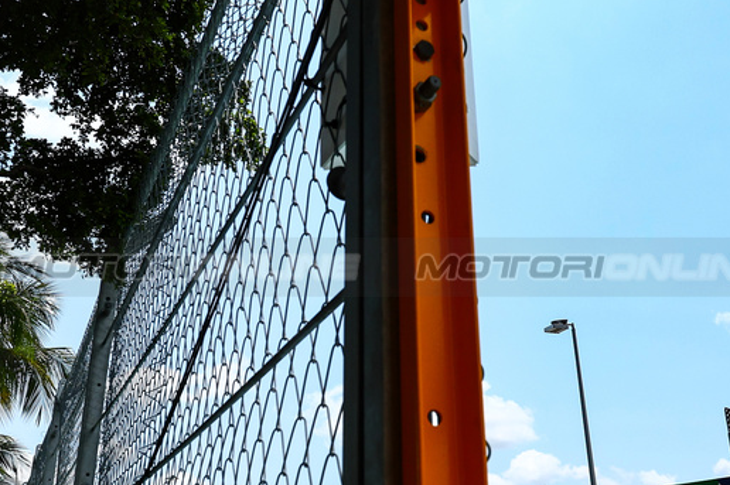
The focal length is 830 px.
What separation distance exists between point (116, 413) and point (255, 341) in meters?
3.02

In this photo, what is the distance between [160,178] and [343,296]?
3945 millimetres

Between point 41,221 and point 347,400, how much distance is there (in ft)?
22.1

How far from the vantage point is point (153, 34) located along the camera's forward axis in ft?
19.6

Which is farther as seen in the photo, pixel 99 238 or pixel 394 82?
pixel 99 238

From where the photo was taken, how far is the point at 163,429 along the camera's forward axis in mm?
3381

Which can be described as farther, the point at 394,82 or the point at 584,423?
the point at 584,423

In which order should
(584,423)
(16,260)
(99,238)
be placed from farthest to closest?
(584,423)
(16,260)
(99,238)

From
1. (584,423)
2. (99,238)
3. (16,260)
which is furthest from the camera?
(584,423)

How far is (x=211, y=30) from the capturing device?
3856 mm

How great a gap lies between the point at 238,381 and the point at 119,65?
212 inches

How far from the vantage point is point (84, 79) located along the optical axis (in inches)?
245

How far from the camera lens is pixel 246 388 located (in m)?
2.36

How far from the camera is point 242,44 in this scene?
10.6 feet

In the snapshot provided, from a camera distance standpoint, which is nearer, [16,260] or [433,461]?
[433,461]

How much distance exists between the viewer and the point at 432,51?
5.21 feet

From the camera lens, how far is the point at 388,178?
152cm

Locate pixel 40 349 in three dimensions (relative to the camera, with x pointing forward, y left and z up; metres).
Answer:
(23.54, 9.16, -3.06)

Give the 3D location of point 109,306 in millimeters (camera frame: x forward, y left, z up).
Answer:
(6153, 1883, -476)

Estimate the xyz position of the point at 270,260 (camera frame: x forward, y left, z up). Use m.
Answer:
(2.34, 0.26, -0.05)

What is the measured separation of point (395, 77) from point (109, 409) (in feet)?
14.5

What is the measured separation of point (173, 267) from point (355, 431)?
2697 millimetres

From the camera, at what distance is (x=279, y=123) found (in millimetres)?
2241
